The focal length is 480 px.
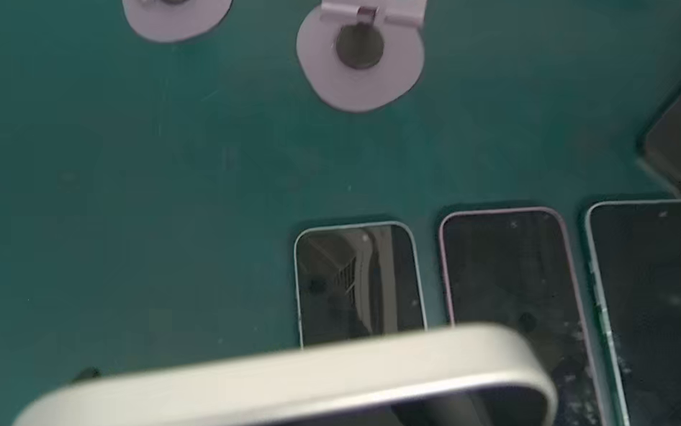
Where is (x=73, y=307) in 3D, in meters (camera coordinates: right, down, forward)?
(-0.164, 0.053, 0.290)

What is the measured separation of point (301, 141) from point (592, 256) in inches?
7.20

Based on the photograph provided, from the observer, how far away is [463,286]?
0.997 feet

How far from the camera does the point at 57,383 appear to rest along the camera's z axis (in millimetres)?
284

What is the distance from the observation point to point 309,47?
0.323m

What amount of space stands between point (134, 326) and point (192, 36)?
0.183 m

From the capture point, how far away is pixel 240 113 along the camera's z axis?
315 millimetres

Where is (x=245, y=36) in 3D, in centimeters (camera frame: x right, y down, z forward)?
(-6.8, -11.8, 32.4)

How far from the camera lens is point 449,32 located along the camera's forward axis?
333 millimetres

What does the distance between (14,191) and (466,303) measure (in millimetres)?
293

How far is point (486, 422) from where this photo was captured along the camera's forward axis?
7.0 centimetres

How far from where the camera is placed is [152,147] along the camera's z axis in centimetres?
30.8

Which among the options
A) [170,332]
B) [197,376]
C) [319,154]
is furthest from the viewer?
[319,154]

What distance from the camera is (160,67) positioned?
317mm

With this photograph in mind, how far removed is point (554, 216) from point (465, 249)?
0.057 metres

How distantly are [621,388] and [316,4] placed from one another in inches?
11.03

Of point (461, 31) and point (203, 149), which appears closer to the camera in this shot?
point (203, 149)

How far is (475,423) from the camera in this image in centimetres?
7.0

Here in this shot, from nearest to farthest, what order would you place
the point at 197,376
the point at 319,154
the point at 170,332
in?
the point at 197,376, the point at 170,332, the point at 319,154

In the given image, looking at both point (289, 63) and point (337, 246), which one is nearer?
point (337, 246)

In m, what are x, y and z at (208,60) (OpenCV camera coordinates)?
(-0.093, -0.100, 0.320)

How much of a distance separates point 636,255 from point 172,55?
31.3cm
